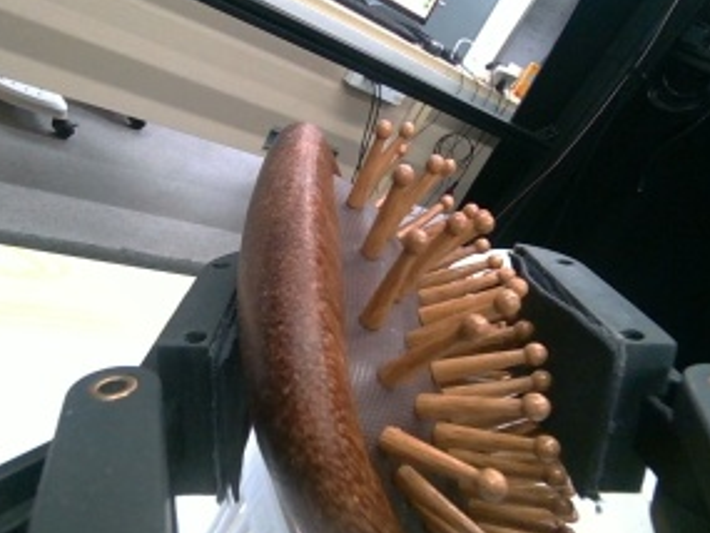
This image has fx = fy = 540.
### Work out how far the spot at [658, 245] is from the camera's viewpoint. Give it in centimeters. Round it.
132 centimeters

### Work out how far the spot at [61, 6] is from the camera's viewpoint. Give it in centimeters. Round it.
103 centimeters

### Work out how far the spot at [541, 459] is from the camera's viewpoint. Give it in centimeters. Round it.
9 centimeters

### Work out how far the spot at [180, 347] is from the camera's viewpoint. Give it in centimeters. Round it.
7 centimeters

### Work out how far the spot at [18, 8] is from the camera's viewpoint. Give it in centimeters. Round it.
101 centimeters

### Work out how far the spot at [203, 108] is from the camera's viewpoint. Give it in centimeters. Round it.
127 centimeters

